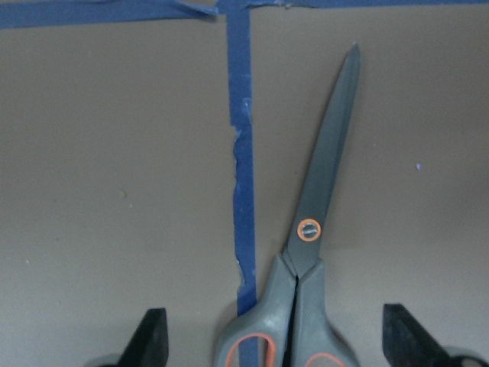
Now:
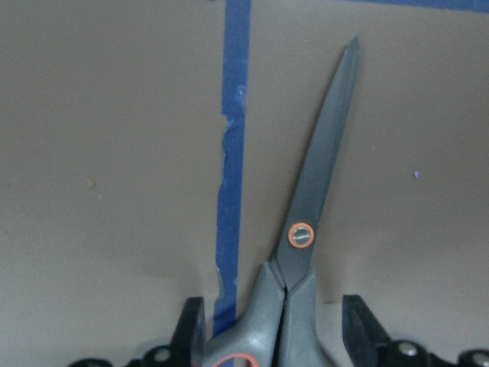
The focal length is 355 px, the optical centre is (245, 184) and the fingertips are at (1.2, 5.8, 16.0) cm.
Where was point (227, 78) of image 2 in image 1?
[233, 92]
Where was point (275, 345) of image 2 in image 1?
[289, 326]
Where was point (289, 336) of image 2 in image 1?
[301, 318]
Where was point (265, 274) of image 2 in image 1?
[277, 264]
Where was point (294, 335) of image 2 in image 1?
[305, 317]
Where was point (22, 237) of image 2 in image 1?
[70, 242]
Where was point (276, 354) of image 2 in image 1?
[290, 334]
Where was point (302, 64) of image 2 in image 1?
[302, 73]
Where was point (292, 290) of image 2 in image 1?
[303, 278]
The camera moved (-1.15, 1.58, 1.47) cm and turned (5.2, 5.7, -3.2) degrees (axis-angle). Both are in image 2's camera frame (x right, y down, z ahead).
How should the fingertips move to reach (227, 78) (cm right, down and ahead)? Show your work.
In image 1: (233, 92)
Lens distortion: small
Corrected for the turn = (233, 92) rotated by (-5.2, -5.7, 3.2) degrees = (202, 124)
Shift in y = 124 - 78 = 46 px
Pixels from centre = 124 - 184 = -60 px
Depth = (focal length * move down - pixels from centre * move ahead) / shift = (355 * 1.58 - (-60) * 1.47) / 46 = (560.9 - (-88.2)) / 46 = 649.1 / 46 = 14.1 cm
Right of the camera = (x - centre x) * depth / focal length = (227 - 245) * 14.1 / 355 = -0.7 cm
Down from the camera = (y - centre y) * depth / focal length = (78 - 184) * 14.1 / 355 = -4.2 cm
From the fingertips = (right, down, depth) - fingertips = (-0.7, -4.2, 14.1) - (1.2, 5.8, 16.0) = (-1.9, -10.0, -1.9) cm
Would the fingertips close on that exact spot? no
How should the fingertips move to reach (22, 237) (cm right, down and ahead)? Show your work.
In image 1: (70, 242)
Lens distortion: small
Corrected for the turn = (70, 242) rotated by (-5.2, -5.7, 3.2) degrees = (16, 268)
Shift in y = 268 - 237 = 31 px
Pixels from centre = 268 - 184 = 84 px
Depth = (focal length * move down - pixels from centre * move ahead) / shift = (355 * 1.58 - 84 * 1.47) / 31 = (560.9 - 123.48) / 31 = 437.42 / 31 = 14.1 cm
Right of the camera = (x - centre x) * depth / focal length = (22 - 245) * 14.1 / 355 = -8.9 cm
Down from the camera = (y - centre y) * depth / focal length = (237 - 184) * 14.1 / 355 = 2.1 cm
From the fingertips = (right, down, depth) - fingertips = (-8.9, 2.1, 14.1) - (1.2, 5.8, 16.0) = (-10.1, -3.7, -1.9) cm
Would the fingertips close on that exact spot? no
